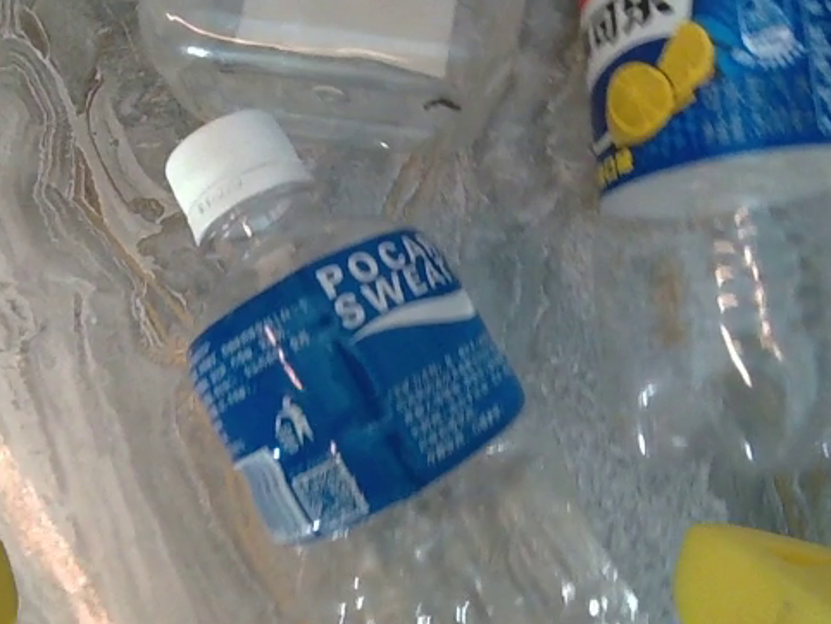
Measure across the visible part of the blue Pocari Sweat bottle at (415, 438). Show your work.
Actual size ≈ 5.8 cm
Opposite edges: (265, 519), (518, 383)
Apparent size = √((518 − 265)² + (519 − 383)²) = 287 px
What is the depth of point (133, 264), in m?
0.192
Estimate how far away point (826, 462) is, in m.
0.179
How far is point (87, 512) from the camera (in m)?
0.185
